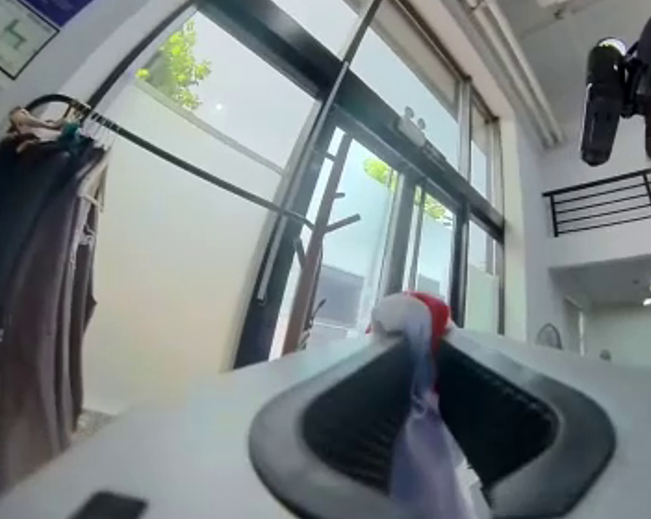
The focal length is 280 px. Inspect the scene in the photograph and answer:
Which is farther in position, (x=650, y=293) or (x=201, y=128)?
(x=650, y=293)

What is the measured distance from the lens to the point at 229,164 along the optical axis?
1.31 metres

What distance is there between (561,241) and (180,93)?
453.9cm

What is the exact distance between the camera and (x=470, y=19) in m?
2.25

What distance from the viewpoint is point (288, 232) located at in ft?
4.71

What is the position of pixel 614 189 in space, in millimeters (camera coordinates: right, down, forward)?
(4149, -823, 2558)

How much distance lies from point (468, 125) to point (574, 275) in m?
3.03

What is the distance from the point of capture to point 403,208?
6.159ft

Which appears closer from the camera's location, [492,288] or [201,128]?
[201,128]

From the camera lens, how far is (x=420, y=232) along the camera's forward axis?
1925mm

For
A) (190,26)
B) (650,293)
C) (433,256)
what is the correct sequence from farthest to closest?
1. (650,293)
2. (433,256)
3. (190,26)

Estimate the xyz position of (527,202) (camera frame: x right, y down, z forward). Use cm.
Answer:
(257.3, -65.1, 291.4)

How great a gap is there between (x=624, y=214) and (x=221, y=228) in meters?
4.71

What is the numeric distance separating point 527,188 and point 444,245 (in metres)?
2.02

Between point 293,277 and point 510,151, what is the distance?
3490 mm

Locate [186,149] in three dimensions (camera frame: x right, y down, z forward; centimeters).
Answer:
(-64.1, -45.3, 120.1)

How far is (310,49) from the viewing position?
1.41m

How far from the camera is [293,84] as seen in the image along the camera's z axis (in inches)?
59.69

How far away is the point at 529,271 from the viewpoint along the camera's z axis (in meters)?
2.68

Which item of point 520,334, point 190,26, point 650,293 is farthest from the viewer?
point 650,293

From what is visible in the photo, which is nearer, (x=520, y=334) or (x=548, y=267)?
(x=520, y=334)

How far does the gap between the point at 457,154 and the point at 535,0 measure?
2.65 metres

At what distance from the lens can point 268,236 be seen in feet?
4.43
